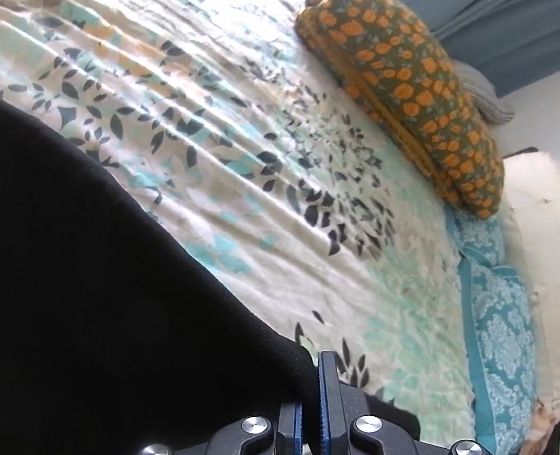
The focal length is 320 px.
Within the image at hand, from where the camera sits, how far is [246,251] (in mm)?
364

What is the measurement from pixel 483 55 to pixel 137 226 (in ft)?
8.528

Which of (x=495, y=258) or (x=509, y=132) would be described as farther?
(x=509, y=132)

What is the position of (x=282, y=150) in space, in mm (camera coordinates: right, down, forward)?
(2, -124, 508)

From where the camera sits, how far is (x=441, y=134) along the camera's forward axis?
34.02 inches

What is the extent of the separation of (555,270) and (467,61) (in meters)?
1.708

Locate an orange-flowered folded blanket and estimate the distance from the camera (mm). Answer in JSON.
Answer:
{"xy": [416, 89], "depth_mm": 781}

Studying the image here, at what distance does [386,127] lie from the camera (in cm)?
94.1

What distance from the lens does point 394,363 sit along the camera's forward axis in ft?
1.588

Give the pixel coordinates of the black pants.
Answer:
[40, 298]

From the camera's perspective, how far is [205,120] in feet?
1.329

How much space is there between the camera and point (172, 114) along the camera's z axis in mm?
369

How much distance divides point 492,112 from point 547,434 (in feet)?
6.467

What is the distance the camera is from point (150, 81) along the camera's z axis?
365mm

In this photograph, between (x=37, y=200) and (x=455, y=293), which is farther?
(x=455, y=293)

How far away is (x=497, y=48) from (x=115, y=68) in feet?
8.184

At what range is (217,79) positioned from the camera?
0.461 meters

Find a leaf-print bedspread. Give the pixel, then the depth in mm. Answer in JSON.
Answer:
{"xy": [259, 141], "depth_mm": 471}

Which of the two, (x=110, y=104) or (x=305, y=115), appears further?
(x=305, y=115)

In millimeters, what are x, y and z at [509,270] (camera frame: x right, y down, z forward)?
(895, 135, 1028)
